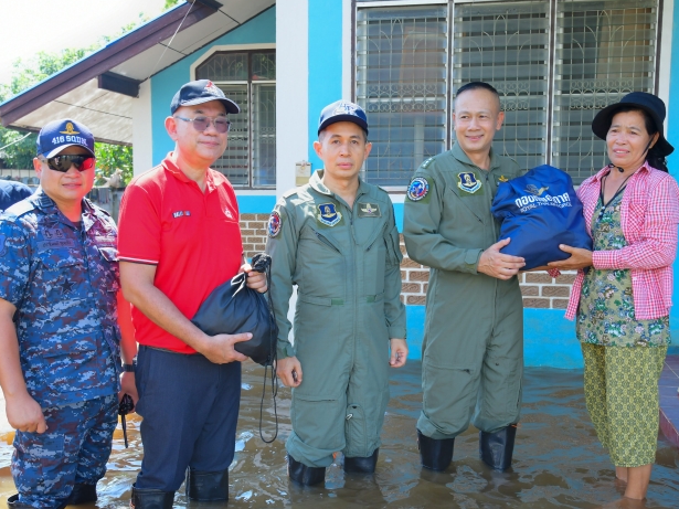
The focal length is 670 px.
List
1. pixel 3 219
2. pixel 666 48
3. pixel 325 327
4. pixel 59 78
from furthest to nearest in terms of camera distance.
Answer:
pixel 59 78 → pixel 666 48 → pixel 325 327 → pixel 3 219

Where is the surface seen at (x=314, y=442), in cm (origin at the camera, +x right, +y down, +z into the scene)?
(-12, 92, 326)

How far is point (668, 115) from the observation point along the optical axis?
5534mm

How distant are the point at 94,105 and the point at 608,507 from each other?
837 cm

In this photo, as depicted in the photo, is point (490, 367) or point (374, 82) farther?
point (374, 82)

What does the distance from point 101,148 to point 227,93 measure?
11.1 metres

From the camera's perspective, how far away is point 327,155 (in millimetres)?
3290

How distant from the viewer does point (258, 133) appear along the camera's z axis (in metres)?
8.93

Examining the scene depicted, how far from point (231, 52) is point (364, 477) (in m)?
6.84

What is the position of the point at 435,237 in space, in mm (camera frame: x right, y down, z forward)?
(485, -83, 3399)

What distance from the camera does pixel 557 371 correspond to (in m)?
5.72

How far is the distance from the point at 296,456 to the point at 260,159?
609cm

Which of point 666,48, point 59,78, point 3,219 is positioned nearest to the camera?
point 3,219

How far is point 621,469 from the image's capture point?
3471 mm

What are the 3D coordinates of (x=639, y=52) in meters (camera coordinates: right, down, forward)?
(2.48, -1.67, 5.62)

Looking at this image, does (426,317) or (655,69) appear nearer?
(426,317)

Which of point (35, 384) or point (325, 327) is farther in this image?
point (325, 327)

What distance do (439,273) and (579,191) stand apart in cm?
84

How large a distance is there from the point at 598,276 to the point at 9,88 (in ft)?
89.6

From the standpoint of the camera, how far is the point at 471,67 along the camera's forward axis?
5.91 m

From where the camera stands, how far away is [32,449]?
2.71 m

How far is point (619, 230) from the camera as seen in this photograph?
321cm

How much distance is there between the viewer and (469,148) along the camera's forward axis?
350 cm
